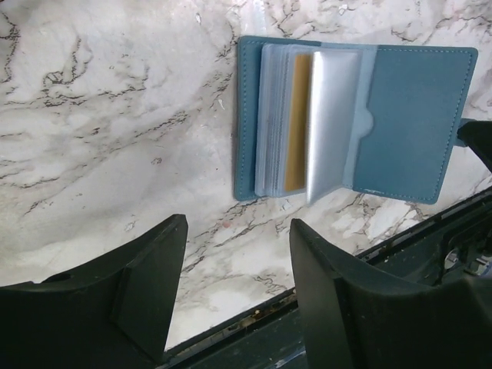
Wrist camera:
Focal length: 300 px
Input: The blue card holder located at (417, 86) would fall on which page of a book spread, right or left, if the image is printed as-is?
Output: right
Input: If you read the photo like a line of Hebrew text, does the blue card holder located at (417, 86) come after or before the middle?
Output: before
